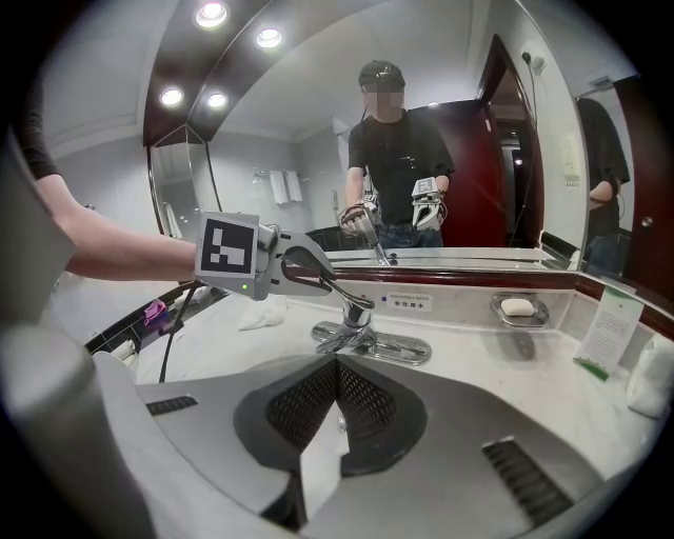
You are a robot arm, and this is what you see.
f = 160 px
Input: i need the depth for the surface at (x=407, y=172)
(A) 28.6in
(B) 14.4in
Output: A
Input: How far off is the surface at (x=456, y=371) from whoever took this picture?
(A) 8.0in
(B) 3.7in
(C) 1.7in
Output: A
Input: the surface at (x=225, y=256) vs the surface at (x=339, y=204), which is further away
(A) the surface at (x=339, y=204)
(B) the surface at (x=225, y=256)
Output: A
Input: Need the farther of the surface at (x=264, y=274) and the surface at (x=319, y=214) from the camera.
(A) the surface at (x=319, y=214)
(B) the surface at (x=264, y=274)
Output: A
